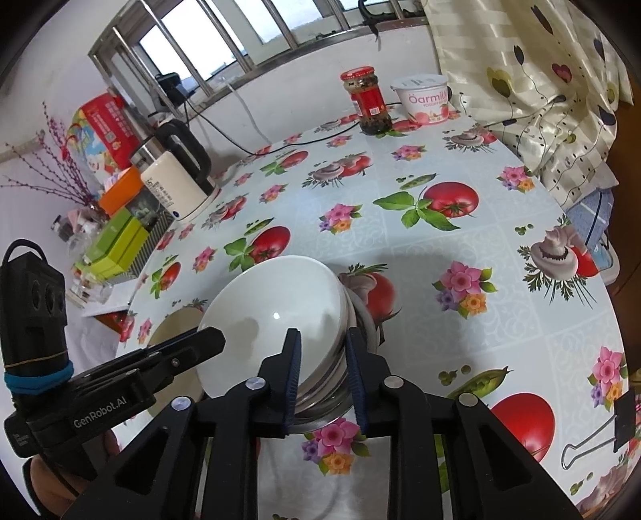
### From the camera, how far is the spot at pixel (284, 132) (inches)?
24.4 in

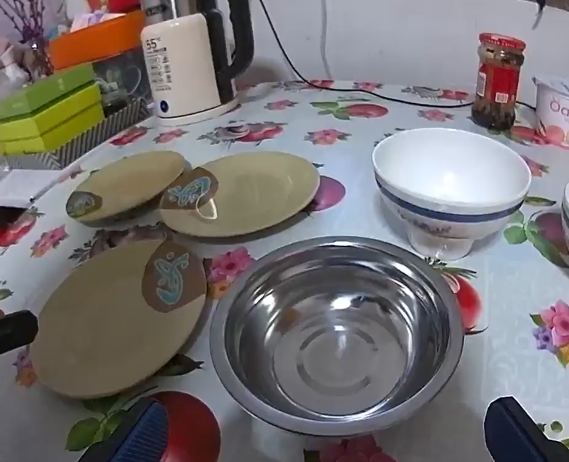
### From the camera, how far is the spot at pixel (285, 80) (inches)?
30.5 in

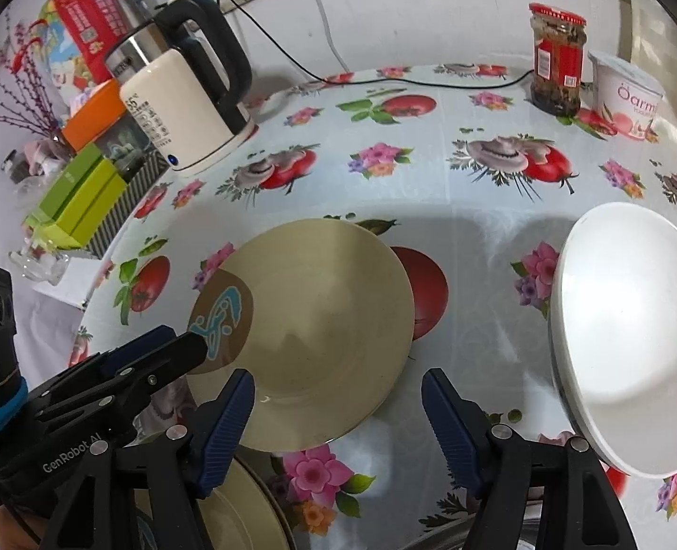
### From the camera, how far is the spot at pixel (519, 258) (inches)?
6.3 in

